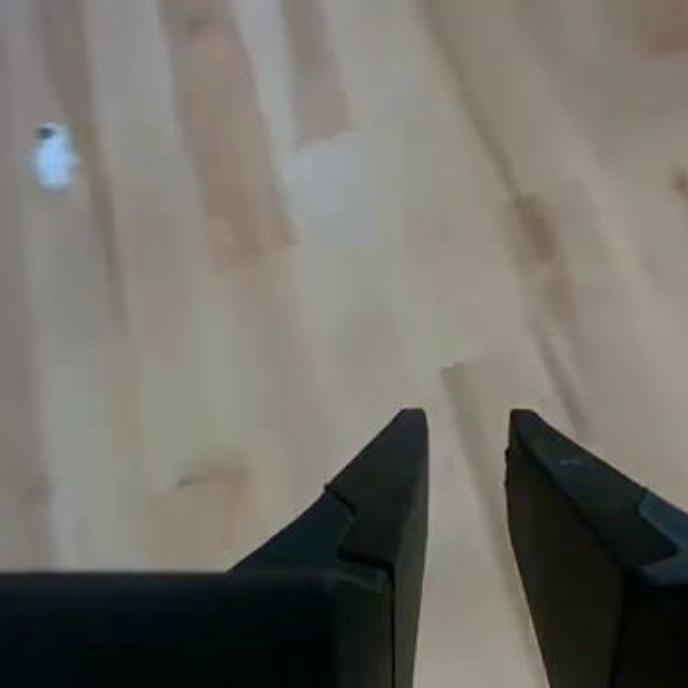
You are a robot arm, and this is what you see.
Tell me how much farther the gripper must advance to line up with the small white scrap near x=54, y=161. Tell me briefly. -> Around 9.3 inches forward.
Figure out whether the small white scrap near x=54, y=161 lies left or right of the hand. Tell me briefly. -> From what I can see, left.
